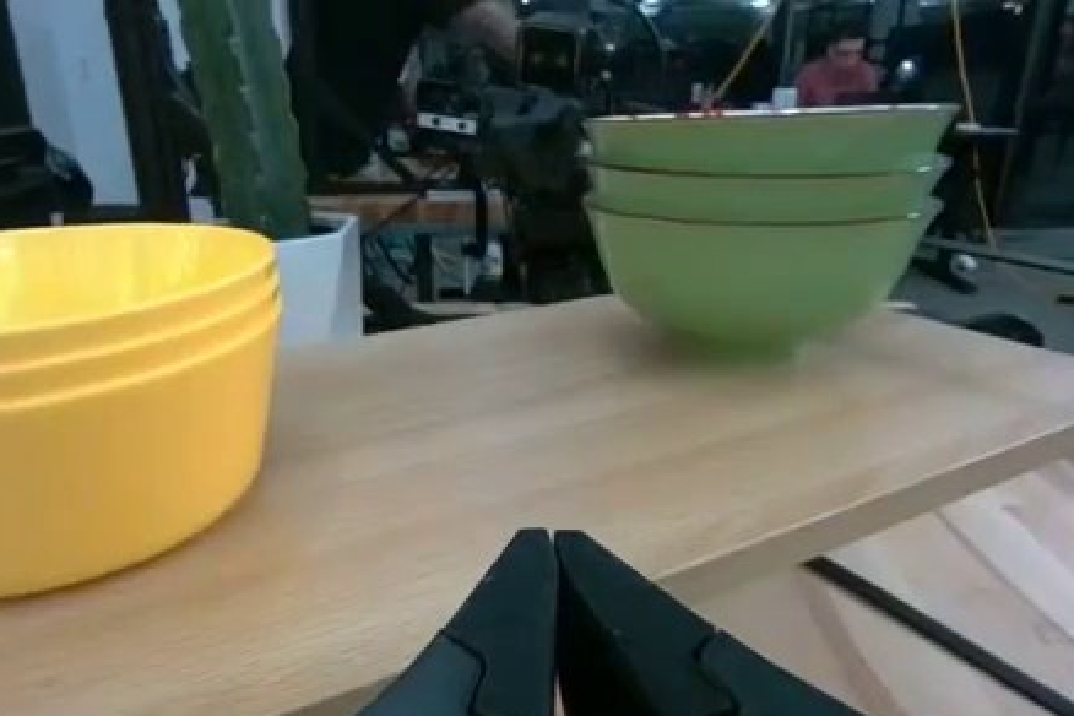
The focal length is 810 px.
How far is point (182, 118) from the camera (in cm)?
70.4
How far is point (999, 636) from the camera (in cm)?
37.3
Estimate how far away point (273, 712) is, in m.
0.134
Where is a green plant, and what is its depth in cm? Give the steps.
Position in the image: (231, 35)
Opposite edges: (209, 126), (290, 108)
Apparent size = √((290 − 209)² + (126 − 108)²) = 83 px
Physical size ≈ 6.1 cm
Distance from the camera = focal length × physical size ÷ apparent size = 810 × 6.1 ÷ 83 = 59.5 cm
